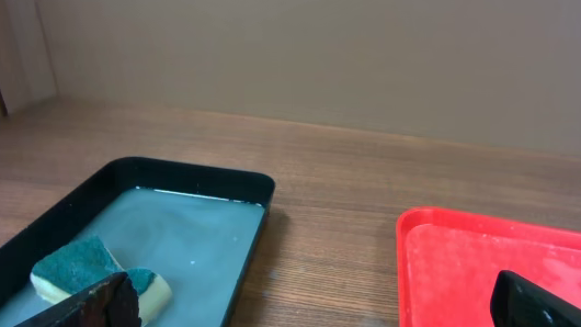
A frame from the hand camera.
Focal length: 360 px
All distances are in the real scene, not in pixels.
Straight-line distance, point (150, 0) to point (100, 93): 204 mm.
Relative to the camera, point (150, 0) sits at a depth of 567 mm.
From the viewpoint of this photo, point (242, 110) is 631 mm away.
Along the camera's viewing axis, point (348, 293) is 303 mm out.
